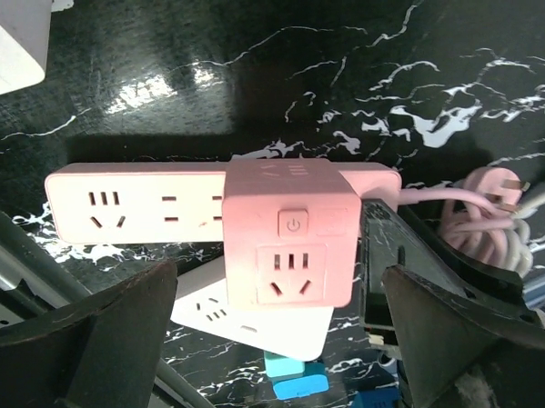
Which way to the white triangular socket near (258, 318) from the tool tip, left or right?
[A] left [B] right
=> A
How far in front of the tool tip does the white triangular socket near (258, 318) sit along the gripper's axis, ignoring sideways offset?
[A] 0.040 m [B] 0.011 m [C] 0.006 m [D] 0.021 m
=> A
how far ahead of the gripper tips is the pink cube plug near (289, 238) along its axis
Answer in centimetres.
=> 1.0 cm
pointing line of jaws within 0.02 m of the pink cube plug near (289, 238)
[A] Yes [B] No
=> A
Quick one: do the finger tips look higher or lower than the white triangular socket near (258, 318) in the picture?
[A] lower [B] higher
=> B
